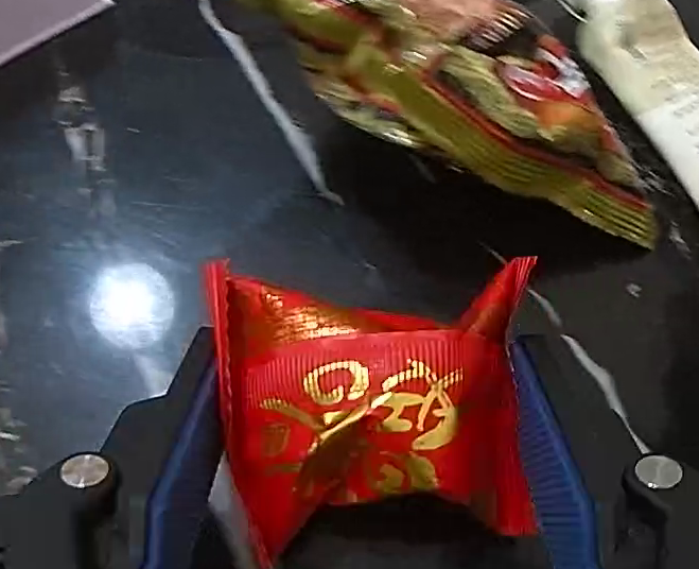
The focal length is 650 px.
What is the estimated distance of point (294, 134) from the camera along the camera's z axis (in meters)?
0.173

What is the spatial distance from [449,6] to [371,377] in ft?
0.277

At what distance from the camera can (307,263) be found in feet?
0.504

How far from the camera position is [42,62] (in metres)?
0.181

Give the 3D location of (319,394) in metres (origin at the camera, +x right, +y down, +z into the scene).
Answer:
(-0.004, 0.017, 0.097)

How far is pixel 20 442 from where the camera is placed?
127 mm

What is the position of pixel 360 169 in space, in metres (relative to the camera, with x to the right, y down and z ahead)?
(0.003, -0.030, 0.168)

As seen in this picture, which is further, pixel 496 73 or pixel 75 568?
pixel 496 73

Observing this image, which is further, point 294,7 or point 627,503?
point 294,7

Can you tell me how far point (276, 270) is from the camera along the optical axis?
15.2cm

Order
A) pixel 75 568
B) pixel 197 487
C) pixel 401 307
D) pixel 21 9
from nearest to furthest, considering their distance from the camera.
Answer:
pixel 75 568, pixel 197 487, pixel 401 307, pixel 21 9

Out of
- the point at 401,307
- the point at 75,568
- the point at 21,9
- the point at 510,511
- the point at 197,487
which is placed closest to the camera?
the point at 75,568

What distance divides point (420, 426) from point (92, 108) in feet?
0.440

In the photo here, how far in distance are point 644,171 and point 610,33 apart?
0.042 metres

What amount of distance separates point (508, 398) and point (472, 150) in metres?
0.048

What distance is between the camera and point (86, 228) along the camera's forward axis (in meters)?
0.154

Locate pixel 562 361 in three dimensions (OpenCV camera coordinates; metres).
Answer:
(0.049, 0.019, 0.144)

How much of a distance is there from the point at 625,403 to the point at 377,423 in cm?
7.4

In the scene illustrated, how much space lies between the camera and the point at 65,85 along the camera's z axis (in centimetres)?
17.7

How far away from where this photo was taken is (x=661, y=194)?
0.170 m

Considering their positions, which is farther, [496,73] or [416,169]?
[416,169]

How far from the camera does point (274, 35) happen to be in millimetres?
192

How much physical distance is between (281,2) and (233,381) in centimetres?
8.0
